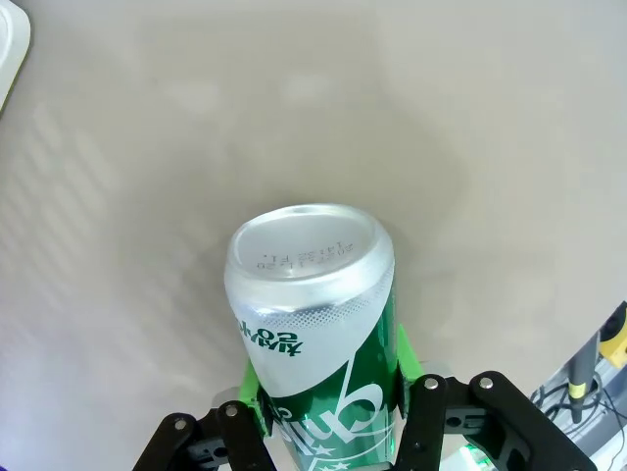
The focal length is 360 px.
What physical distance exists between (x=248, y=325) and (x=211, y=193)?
5.1 centimetres

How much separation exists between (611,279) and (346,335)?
8.21 inches

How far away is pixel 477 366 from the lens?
0.608 ft

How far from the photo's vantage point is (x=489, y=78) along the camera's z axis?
114mm

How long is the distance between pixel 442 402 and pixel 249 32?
0.414 ft

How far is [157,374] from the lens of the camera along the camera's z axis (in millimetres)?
155

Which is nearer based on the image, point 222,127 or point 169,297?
point 222,127

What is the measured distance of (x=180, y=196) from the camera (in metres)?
0.119

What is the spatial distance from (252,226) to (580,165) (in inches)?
6.08

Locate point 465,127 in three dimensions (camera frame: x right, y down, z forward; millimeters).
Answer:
(57, -44, 122)

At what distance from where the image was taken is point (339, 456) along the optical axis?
4.53 inches

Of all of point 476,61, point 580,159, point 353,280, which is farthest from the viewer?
point 580,159

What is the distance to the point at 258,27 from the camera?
0.098 meters

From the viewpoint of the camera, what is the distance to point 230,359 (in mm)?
156

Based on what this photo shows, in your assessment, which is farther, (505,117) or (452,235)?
(452,235)

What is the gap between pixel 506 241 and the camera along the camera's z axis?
0.148 meters

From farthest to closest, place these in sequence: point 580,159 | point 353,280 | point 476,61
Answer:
point 580,159 > point 476,61 > point 353,280

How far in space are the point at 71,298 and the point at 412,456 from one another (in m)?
0.146

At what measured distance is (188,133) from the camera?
11.0cm

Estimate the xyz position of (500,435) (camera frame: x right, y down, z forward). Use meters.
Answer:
(0.055, 0.057, 0.084)

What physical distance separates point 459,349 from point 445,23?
0.157 m

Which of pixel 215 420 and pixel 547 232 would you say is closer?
pixel 215 420

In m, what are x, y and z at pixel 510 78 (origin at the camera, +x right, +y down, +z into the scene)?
(0.077, -0.064, 0.115)
